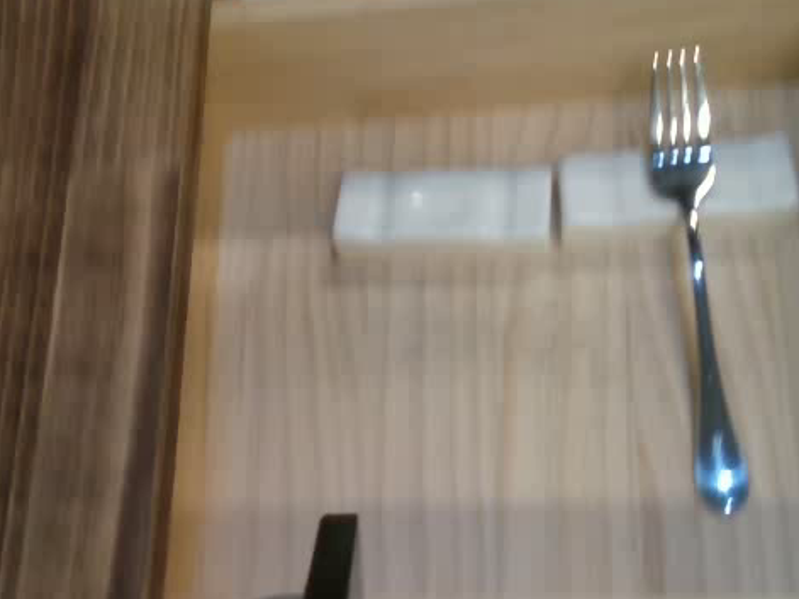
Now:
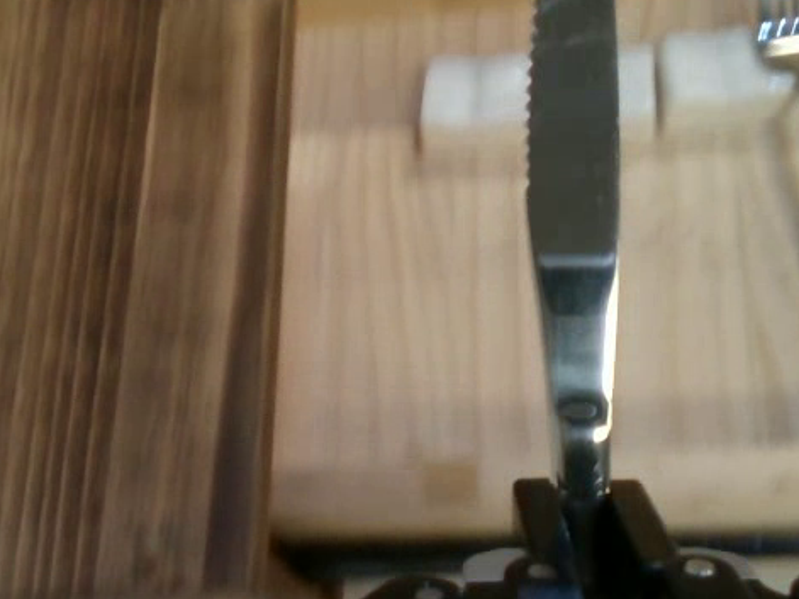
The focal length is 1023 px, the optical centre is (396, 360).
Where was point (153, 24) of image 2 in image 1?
[64, 182]
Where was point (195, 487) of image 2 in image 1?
out of view
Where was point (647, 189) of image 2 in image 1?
[544, 302]
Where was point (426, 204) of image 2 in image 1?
[341, 312]
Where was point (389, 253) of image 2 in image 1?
[306, 360]
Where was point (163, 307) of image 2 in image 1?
[65, 464]
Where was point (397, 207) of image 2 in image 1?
[315, 315]
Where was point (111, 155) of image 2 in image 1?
[23, 312]
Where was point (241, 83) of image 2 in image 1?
[141, 244]
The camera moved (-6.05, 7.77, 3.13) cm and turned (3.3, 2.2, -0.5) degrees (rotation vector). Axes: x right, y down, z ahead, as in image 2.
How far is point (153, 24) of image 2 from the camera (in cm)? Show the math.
Match in image 1: (64, 182)
Lens distortion: small
Without the rotation = (64, 182) rotated by (-3.3, -2.2, 0.5) degrees = (24, 237)
Disparity in y = 237 - 24 = 213 px
Pixels from centre = 237 - 360 = -123 px
Depth = (focal length * move down - pixels from centre * move ahead) / disparity = (1023 * 7.77 - (-123) * 3.13) / 213 = (7948.71 - (-384.99)) / 213 = 8333.7 / 213 = 39.1 cm
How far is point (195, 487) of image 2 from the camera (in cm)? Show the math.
Match in image 1: out of view, so can't triangulate
Depth ~ 32.0 cm
